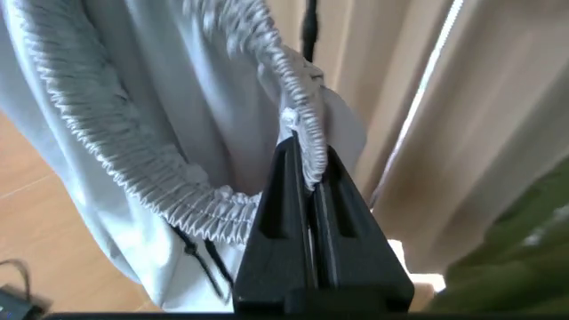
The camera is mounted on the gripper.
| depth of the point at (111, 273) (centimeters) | 103.7 |
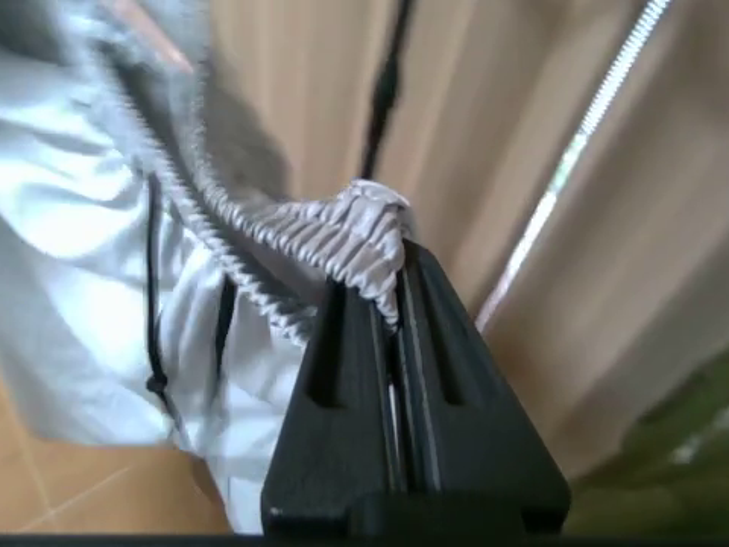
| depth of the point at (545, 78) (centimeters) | 62.9 |
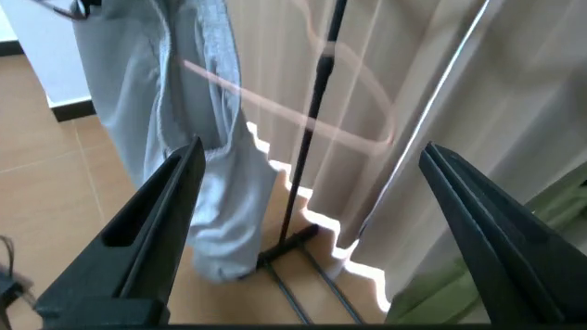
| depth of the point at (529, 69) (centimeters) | 54.0 |
